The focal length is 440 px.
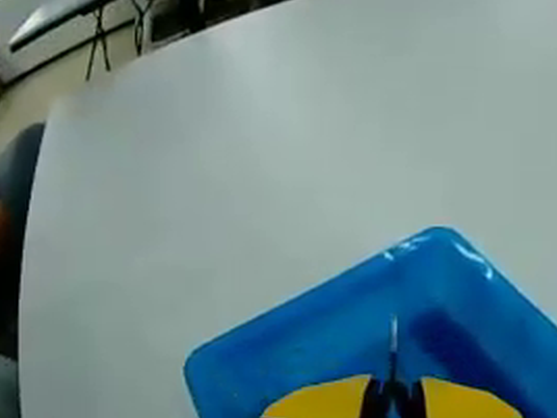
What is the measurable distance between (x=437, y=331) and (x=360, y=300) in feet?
0.151

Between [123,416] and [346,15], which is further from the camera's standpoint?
[346,15]

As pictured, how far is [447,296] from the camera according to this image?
0.181 m

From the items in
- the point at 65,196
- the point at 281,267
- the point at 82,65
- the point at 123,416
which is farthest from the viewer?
the point at 82,65

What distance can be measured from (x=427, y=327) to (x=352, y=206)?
0.103m

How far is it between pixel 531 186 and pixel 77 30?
460.1 cm

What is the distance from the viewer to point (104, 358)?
236 mm

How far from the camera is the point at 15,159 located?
825 mm

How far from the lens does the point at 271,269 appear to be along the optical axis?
255mm

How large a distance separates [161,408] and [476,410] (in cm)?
17.2

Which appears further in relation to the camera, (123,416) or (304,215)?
(304,215)

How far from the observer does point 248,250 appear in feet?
0.887

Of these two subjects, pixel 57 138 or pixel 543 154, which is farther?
pixel 57 138

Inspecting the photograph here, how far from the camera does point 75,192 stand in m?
0.378

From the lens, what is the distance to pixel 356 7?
56.7 cm

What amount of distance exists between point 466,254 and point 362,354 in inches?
2.74

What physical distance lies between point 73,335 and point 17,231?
2.261ft

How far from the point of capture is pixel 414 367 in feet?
0.599

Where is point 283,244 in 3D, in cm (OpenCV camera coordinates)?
(0.3, 2.1, 26.6)

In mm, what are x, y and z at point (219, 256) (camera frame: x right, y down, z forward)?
(-38, 30, 274)

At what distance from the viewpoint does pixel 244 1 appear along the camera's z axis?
259.3cm

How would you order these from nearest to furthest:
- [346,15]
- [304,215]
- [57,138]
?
1. [304,215]
2. [57,138]
3. [346,15]

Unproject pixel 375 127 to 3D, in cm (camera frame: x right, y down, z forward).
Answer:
(7.4, -6.3, 33.2)
